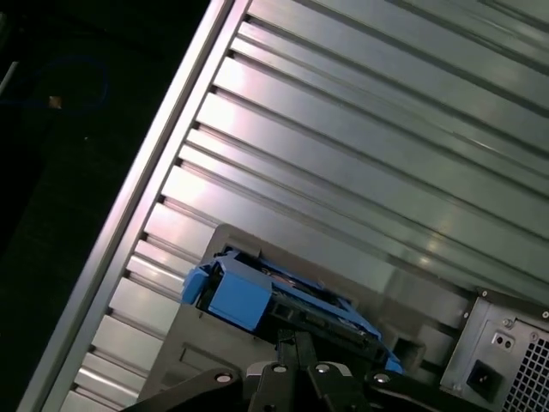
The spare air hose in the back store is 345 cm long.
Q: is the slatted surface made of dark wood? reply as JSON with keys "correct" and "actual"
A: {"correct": false, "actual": "shiny silver metal"}
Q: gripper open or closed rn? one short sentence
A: The gripper looks closed, with its fingers together.
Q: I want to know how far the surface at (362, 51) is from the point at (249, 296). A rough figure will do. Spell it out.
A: Twenty-eight centimetres.
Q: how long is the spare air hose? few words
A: 345 cm long
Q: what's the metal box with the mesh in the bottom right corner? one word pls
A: PSU
